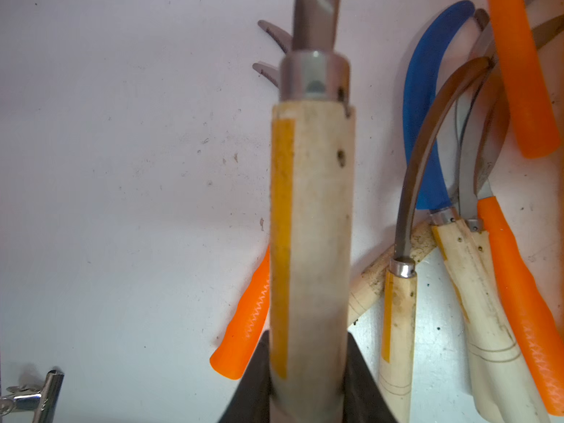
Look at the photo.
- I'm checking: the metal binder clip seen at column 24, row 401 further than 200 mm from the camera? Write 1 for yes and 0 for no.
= 1
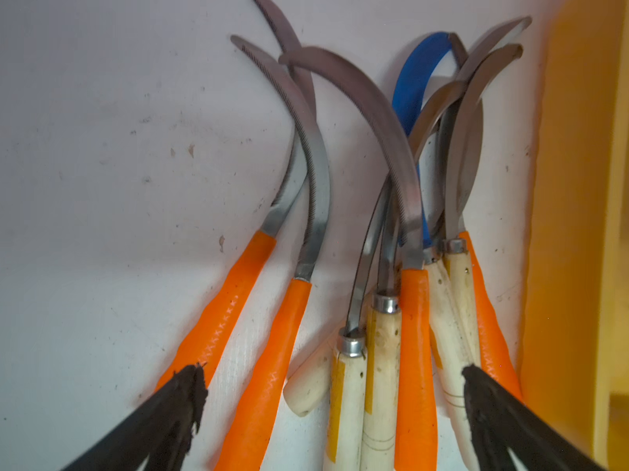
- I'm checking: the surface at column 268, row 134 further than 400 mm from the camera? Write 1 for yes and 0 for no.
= 0
